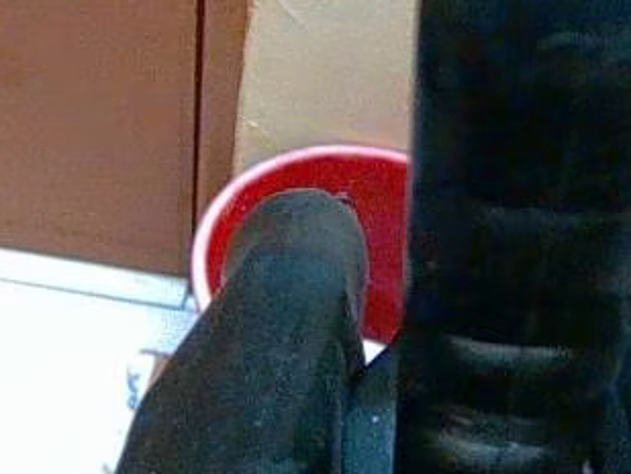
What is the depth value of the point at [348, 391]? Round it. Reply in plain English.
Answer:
Close to 3 inches.
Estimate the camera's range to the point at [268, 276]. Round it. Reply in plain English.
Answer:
About 3 inches from the camera.
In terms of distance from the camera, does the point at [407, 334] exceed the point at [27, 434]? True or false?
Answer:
False.
